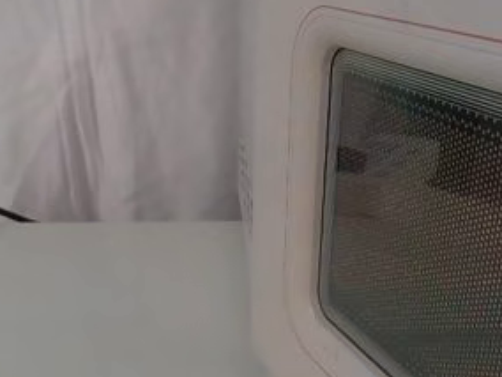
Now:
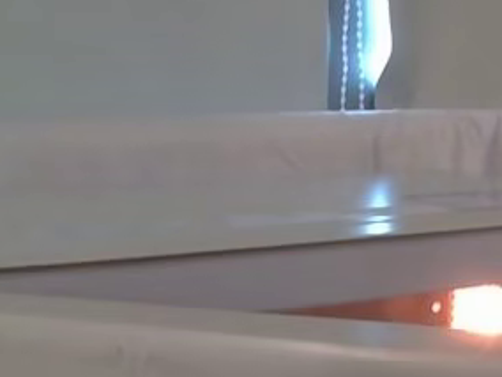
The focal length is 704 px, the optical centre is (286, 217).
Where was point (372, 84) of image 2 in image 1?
out of view
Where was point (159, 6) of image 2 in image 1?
out of view
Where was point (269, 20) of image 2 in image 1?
out of view
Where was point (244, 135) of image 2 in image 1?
out of view
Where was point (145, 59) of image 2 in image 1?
out of view
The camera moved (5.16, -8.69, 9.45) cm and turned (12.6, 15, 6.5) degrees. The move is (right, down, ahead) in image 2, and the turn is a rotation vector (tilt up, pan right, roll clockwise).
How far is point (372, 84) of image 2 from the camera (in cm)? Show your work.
Match in image 1: out of view, so can't triangulate
Depth by eye ~ 90.6 cm
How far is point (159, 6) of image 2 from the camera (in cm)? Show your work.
Match in image 1: out of view, so can't triangulate
Depth by eye ~ 81.0 cm
